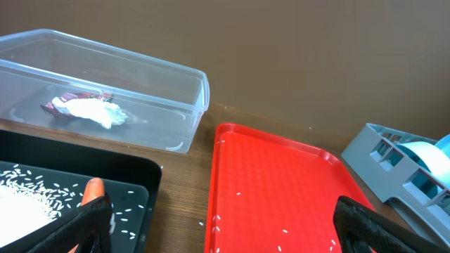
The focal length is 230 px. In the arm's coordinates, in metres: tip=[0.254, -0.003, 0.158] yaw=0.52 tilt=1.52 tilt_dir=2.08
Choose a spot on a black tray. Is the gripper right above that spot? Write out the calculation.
Black tray: at (38, 153)
Where the gripper would land: below the picture
Offset right in the picture ≈ -0.188 m
Offset up in the picture ≈ 0.154 m
Picture right, in the arm's axes = (cos(yaw), sin(yaw)) = (cos(0.52), sin(0.52)) = (0.868, 0.497)
Picture up, in the arm's axes = (-sin(yaw), cos(yaw)) = (-0.497, 0.868)
Move = offset right × picture right + offset up × picture up = -0.188 × (0.868, 0.497) + 0.154 × (-0.497, 0.868) = (-0.240, 0.040) m
Goal = tip + move = (0.254, -0.003) + (-0.240, 0.040) = (0.014, 0.037) m
Length of the move = √((-0.240)² + 0.040²) = 0.243 m
Lined up (within 0.02 m)? 0.243 ≥ 0.02, so no
